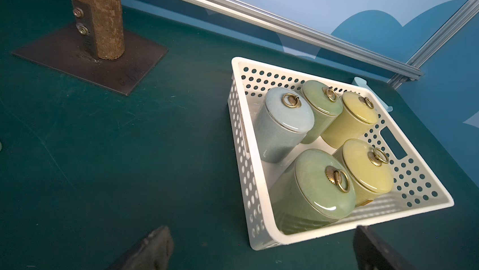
Input: how much do we translate the arm in the plane normal to the approach direction to target the metal base plate at column 58, row 52
In millimeters, please.
Output: left: 290 mm, up: 48 mm
Input: how far r the fingers from the green canister at column 311, row 194
In millimeters, please.
Output: 107 mm
Input: Relative to the TCP, is the white perforated basket at column 419, row 194 off to the right?
Output: yes
Input: Does the grey-blue tea canister at column 285, row 118 lie left or right of the jaws?
Output: right
Input: How much approach distance remains between the fingertips and the grey-blue tea canister at column 285, row 118? In millimeters, please.
Output: 155 mm
Input: Tell me how much farther the gripper must advance to line up with the metal base plate at column 58, row 52. In millimeters, please.
Output: 219 mm
